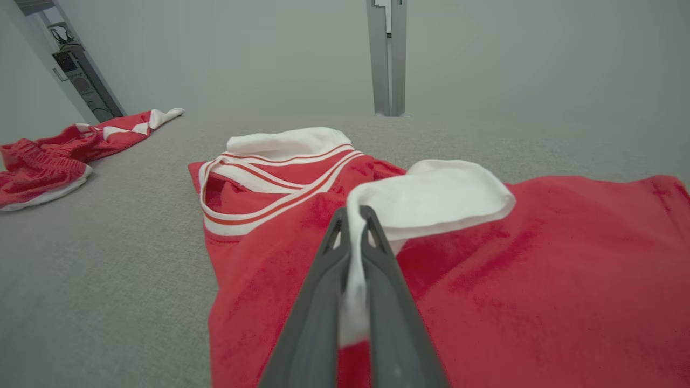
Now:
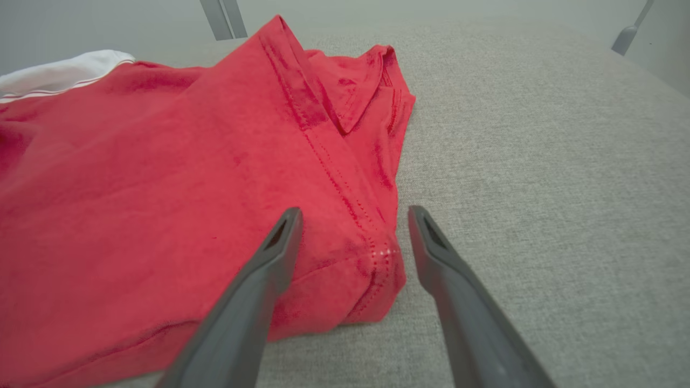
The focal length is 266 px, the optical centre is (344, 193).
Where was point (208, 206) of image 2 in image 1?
out of view
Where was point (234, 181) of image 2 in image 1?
out of view
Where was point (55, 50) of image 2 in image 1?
[235, 89]
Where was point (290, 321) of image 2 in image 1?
out of view
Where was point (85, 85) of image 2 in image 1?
[306, 163]
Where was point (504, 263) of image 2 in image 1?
out of view
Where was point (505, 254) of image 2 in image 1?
out of view
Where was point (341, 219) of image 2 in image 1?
out of view
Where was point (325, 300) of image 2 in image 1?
out of view
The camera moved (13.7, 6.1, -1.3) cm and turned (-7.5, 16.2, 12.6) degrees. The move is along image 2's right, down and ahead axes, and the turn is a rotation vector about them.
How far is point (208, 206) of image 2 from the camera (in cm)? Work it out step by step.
In image 1: out of view, so can't triangulate
Depth ≈ 13.4 cm
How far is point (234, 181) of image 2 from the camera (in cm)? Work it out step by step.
In image 1: out of view, so can't triangulate
Depth ≈ 13.7 cm
